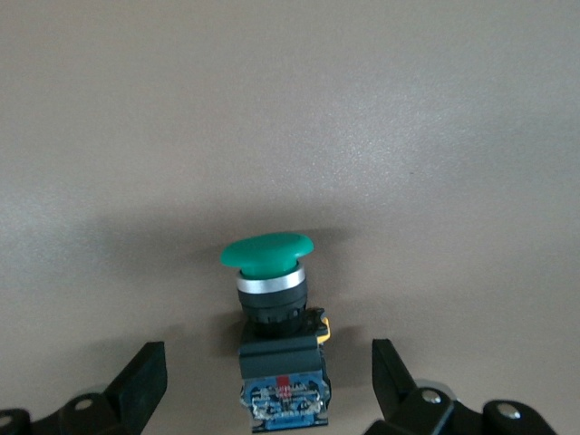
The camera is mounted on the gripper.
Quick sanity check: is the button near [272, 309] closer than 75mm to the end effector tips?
yes

